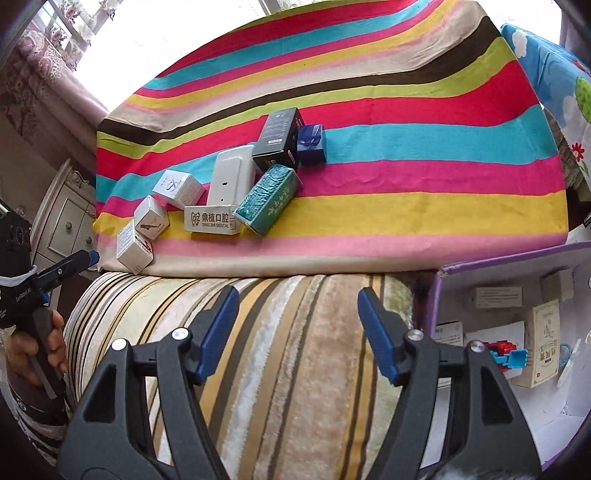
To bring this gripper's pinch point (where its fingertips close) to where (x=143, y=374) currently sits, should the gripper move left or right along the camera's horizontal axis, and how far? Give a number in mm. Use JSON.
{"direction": "left", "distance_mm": 62}

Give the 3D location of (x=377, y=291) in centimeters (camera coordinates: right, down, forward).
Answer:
(5.7, 4.4, 15.6)

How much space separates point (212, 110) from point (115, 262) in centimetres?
37.6

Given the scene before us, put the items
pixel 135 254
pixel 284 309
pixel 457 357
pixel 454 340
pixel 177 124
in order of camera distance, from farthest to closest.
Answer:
1. pixel 177 124
2. pixel 135 254
3. pixel 454 340
4. pixel 284 309
5. pixel 457 357

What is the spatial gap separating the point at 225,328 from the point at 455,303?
0.233 metres

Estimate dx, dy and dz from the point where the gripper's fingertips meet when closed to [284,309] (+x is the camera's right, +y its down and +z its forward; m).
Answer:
(-0.010, 0.014, 0.013)

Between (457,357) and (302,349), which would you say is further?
(302,349)

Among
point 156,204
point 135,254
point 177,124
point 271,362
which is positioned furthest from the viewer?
point 177,124

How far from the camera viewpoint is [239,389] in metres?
0.101

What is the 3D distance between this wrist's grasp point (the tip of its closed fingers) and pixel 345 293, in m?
0.037

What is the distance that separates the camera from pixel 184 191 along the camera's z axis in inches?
10.34

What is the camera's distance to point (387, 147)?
0.733 feet

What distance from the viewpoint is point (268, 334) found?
127mm

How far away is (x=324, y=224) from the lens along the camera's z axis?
20.6cm

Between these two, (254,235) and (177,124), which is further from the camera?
(177,124)

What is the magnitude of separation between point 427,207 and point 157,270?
1.023 ft

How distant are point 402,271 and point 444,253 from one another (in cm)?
3.9

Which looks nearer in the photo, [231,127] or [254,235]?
[254,235]

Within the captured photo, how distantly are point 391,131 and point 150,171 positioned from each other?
1.541 ft

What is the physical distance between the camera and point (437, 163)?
19.4 cm

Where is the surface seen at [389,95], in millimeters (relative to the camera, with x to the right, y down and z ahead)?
(129, -194, 266)

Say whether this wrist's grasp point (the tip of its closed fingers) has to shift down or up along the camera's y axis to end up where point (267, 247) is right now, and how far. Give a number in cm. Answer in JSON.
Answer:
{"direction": "up", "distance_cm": 2.2}

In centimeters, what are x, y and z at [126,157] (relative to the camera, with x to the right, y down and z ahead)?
(-44.0, -18.8, 43.6)

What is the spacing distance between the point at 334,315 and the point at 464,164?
19.7 centimetres

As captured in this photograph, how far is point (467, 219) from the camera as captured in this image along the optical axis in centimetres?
15.9

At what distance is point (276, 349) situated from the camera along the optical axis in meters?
0.118

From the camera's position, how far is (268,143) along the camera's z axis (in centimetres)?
22.8
